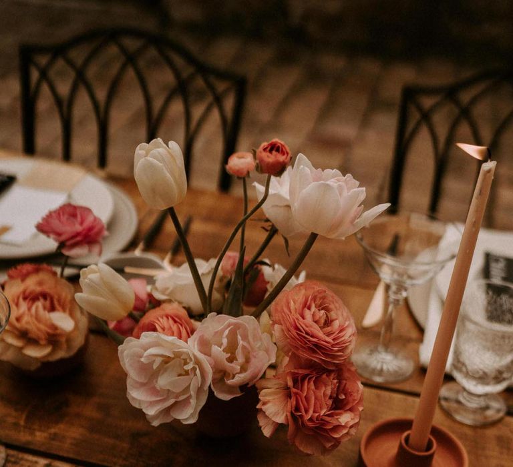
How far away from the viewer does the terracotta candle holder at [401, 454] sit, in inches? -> Roughly 36.2 inches.
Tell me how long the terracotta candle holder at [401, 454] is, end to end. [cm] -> Roughly 9.5 centimetres.
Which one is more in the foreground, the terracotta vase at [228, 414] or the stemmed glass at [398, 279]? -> The terracotta vase.
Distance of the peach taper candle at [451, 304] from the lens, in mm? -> Roughly 840 millimetres.
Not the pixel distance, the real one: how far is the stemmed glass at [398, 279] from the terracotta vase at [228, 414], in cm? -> Roughly 26.0 centimetres.
